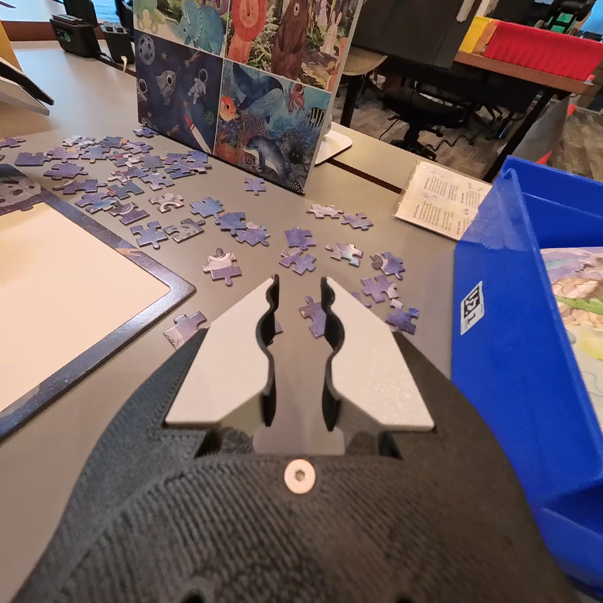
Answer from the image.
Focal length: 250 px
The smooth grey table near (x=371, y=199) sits 36 centimeters from the camera.
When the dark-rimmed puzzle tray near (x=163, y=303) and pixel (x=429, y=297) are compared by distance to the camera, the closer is the dark-rimmed puzzle tray near (x=163, y=303).
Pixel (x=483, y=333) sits 18 centimeters from the camera.
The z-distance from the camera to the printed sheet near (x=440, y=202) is 38 centimeters.
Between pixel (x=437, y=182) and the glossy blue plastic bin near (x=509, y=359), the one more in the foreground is the glossy blue plastic bin near (x=509, y=359).
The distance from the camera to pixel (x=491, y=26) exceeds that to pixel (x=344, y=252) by 80 centimeters.
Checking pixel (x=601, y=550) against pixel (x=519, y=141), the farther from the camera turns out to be pixel (x=519, y=141).
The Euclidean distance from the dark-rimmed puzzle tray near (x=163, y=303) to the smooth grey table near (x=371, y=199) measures 30 centimeters.
